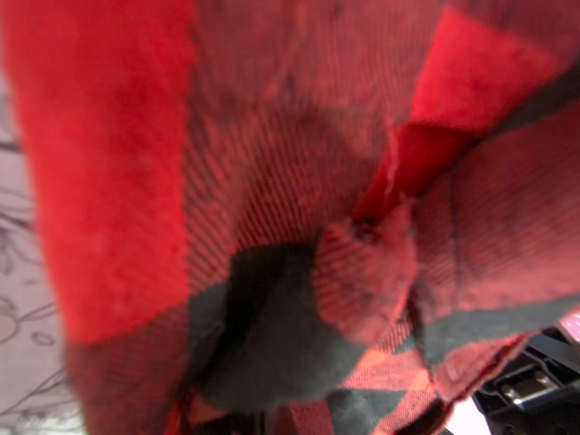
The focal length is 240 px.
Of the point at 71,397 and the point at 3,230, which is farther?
the point at 71,397

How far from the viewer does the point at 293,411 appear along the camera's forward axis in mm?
61

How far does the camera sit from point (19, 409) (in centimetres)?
5.1

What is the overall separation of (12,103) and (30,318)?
39 millimetres

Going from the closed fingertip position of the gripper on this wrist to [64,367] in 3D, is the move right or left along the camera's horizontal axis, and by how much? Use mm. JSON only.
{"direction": "left", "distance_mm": 45}

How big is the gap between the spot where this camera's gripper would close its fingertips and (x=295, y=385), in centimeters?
4.2

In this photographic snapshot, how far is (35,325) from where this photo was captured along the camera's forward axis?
4.6 centimetres

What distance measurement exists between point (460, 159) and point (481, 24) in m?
0.024

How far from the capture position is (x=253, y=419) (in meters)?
0.060

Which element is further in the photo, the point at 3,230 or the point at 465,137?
the point at 465,137

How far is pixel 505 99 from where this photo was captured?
0.182ft

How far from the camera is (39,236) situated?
40mm

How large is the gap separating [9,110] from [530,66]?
0.301 ft

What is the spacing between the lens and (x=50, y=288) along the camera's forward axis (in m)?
0.044

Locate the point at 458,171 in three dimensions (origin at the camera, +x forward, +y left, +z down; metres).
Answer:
(0.060, -0.038, -0.010)

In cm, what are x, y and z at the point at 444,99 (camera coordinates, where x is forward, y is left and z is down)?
(5.3, -3.1, -2.2)

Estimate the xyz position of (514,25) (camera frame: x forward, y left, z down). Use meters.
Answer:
(0.050, -0.040, -0.032)

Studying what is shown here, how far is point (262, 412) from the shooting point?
0.060m

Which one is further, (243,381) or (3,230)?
(243,381)

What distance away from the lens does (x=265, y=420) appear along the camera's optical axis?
59mm

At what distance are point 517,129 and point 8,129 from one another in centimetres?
9.2

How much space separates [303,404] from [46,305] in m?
0.064

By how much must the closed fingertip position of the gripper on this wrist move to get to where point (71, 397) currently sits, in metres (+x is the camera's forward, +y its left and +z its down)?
(-0.034, 0.048, -0.009)
